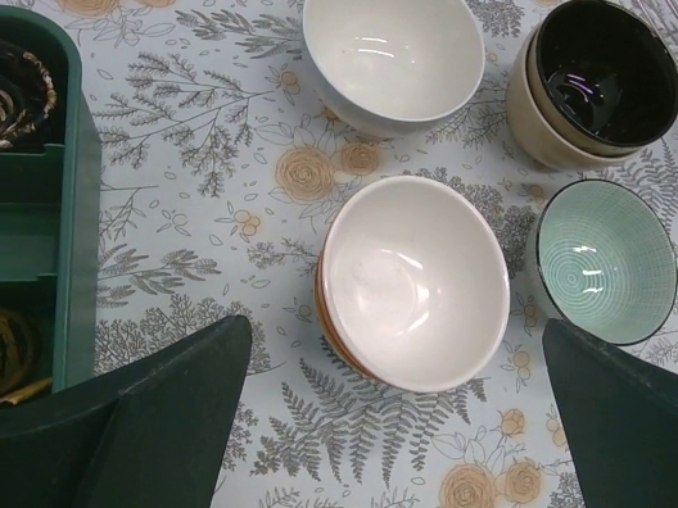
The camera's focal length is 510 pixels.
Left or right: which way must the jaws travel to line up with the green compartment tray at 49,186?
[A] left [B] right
A
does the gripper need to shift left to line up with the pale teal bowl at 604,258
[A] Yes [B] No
B
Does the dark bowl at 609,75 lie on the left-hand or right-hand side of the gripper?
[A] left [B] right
B
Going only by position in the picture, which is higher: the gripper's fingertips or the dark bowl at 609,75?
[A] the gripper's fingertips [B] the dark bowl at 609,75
B
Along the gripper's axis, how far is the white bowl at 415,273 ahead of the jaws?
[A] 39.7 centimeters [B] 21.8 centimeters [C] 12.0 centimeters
C
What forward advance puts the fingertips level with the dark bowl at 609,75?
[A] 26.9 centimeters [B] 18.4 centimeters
A
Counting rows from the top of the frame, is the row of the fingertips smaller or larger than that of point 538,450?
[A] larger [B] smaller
B
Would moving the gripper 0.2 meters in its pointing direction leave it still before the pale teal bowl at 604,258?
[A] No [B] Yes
A
